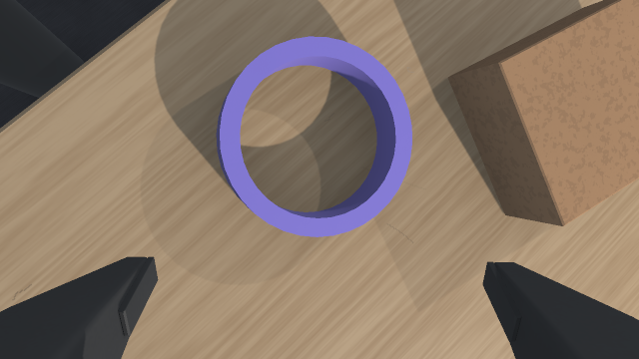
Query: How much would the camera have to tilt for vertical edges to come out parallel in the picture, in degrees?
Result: Roughly 74°.
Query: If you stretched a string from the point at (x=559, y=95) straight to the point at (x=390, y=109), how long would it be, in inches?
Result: Roughly 3in.
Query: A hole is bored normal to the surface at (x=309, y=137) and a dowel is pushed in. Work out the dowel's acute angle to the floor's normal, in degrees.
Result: Roughly 0°.
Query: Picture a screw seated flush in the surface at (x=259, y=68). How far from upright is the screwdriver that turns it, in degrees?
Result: Roughly 0°.
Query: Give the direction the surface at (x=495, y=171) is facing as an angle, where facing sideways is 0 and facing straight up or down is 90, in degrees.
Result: Roughly 0°.
